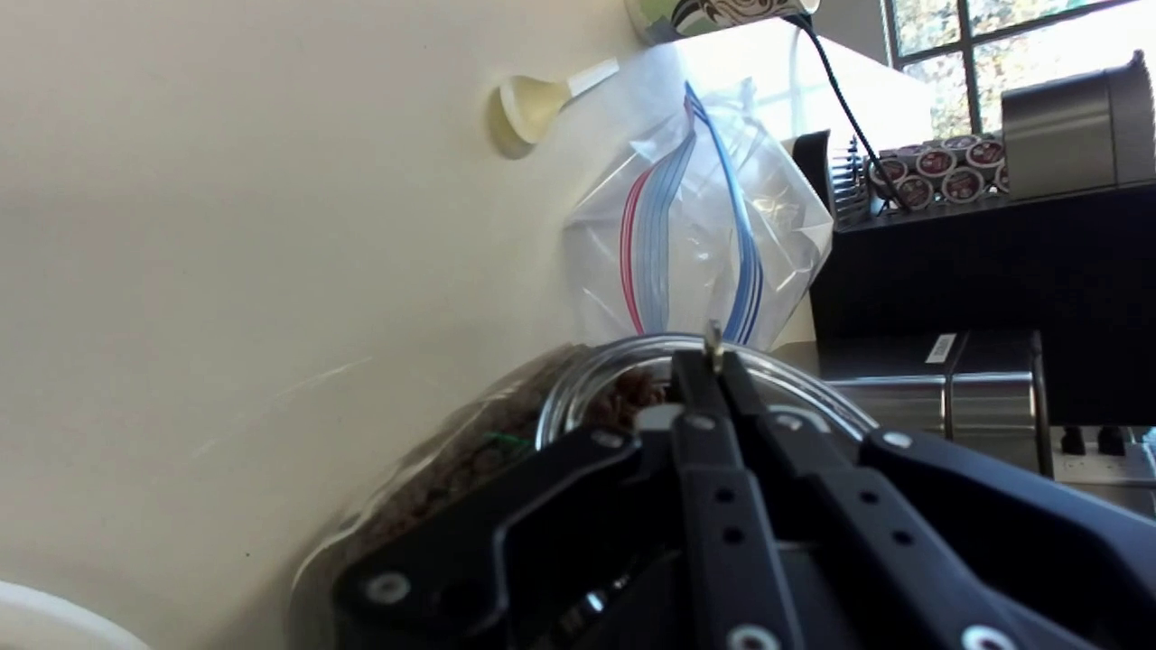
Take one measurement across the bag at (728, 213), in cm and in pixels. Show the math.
Physical span ≈ 15.9 cm
Opposite edges: (575, 207), (830, 217)
Span in the image = √((830 − 575)² + (217 − 207)²) = 255 px
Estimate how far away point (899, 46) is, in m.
3.77
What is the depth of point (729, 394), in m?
0.15
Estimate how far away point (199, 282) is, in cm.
21.3
